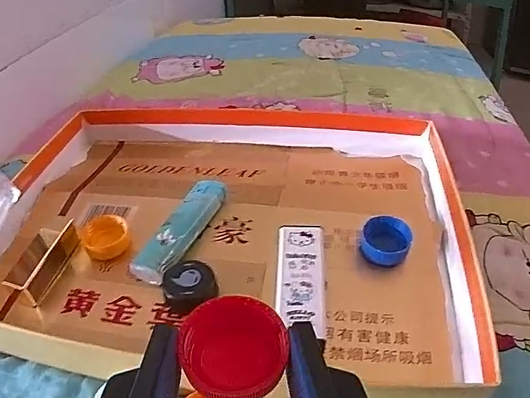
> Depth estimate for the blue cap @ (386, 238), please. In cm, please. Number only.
25.6
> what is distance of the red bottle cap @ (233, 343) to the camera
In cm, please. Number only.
11.8
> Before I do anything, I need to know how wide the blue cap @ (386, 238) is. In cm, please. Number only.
3.1
